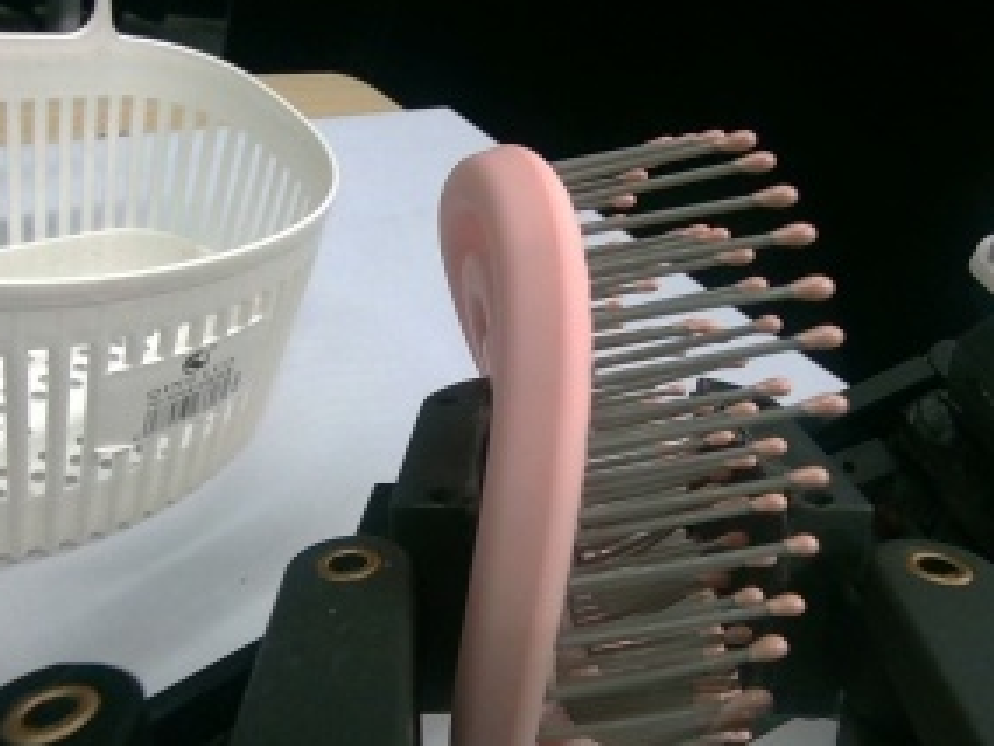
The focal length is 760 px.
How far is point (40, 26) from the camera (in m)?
1.807
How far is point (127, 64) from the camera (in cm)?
24.2
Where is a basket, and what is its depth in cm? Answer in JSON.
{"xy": [61, 194], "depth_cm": 25.7}
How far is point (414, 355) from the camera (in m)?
0.349
